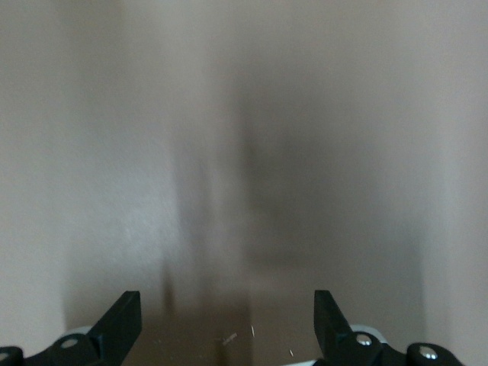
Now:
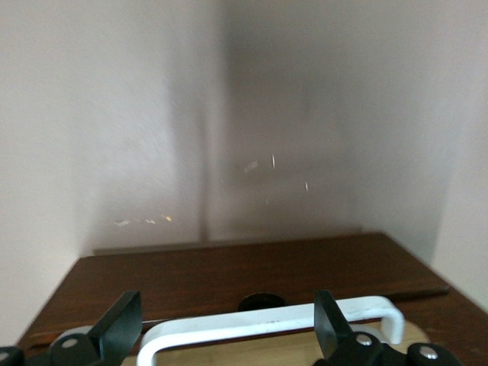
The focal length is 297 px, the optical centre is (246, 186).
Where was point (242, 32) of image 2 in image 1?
[212, 216]
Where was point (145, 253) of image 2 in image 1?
out of view
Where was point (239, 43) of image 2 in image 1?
[210, 226]
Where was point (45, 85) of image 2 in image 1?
[28, 282]
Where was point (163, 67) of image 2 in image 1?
[139, 254]
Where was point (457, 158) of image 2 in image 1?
[453, 306]
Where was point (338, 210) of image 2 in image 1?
out of view
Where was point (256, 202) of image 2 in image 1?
out of view
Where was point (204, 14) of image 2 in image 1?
[176, 205]
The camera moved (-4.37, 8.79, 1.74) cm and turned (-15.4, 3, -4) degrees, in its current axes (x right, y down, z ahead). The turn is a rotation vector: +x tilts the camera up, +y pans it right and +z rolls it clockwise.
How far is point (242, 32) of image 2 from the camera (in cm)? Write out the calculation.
In image 1: (212, 216)
Lens distortion: small
With the camera's turn undone = (212, 216) rotated by (15.4, -3, 4) degrees = (196, 132)
Parallax in y = 132 - 32 = 100 px
Pixels from centre = 132 - 186 = -54 px
Depth = (focal length × move down - pixels from centre × move ahead) / parallax = (297 × 8.79 - (-54) × 1.74) / 100 = (2610.63 - (-93.96)) / 100 = 2704.59 / 100 = 27.0 cm
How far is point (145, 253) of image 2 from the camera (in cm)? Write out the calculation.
In image 1: out of view, so can't triangulate
Estimated depth ≈ 30.4 cm
